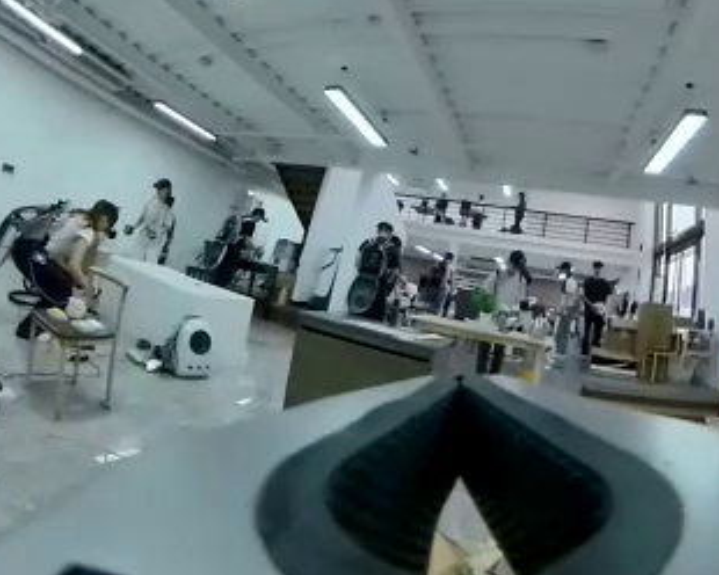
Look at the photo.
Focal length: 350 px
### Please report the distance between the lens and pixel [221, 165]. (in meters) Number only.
4.863

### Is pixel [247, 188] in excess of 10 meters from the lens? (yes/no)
no

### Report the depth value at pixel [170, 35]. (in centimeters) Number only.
276.6

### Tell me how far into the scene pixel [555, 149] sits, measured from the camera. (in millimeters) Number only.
3066

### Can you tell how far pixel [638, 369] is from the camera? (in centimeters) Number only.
338.1

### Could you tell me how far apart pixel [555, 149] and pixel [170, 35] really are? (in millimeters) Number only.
4133

